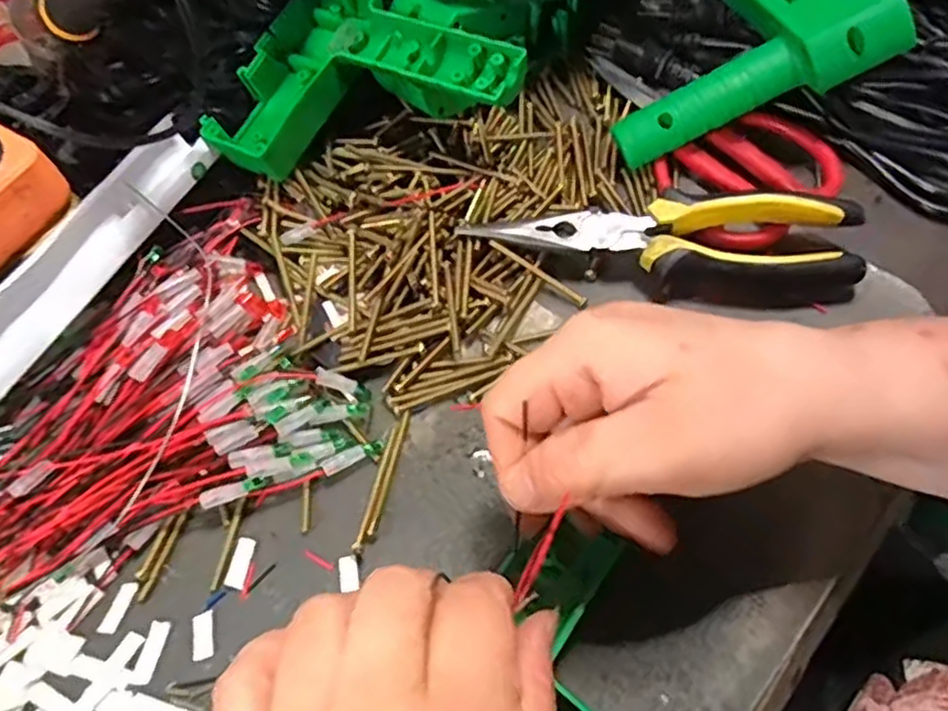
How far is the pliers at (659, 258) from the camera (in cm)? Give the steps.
Edge pixels: (465, 226), (853, 226)
Physical size across the line of sight ≈ 19.3 cm
Size in the image = 853 - 465 = 388 px
Focal length ≈ 690 px
Depth = focal length · physical size / size in the image = 690 · 19.3 / 388 = 34.3 cm
